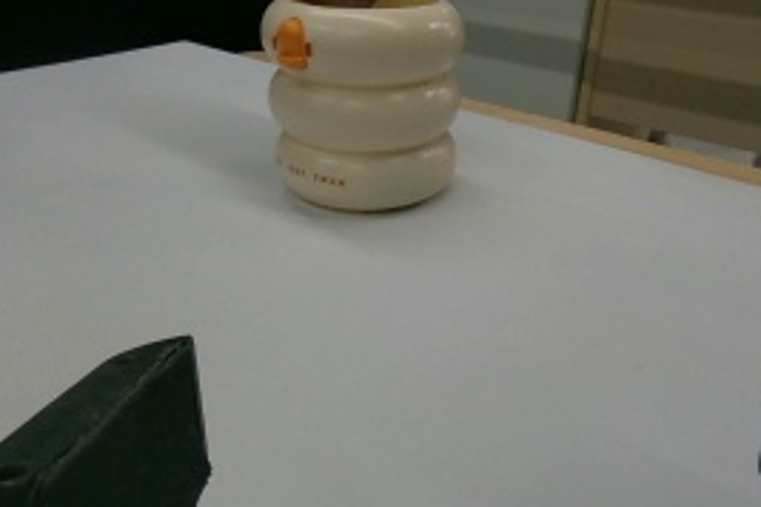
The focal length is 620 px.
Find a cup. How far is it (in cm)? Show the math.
Position in the image: (369, 101)
Edges: (269, 101), (459, 93)
Apparent span = √((459 - 269)² + (101 - 93)²) = 190 px
Real span ≈ 9.8 cm
Distance from the camera = focal length × real span / apparent span = 620 × 9.8 / 190 = 32.0 cm
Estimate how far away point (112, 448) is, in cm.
6.6
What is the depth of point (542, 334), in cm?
24.9
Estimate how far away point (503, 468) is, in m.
0.191
